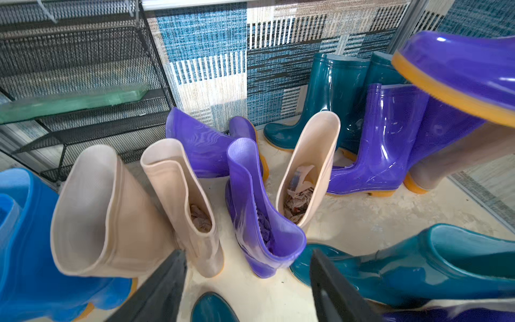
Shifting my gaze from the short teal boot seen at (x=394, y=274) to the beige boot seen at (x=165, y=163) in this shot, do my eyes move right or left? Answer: left
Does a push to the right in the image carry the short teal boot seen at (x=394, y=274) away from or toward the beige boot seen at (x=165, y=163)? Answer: away from
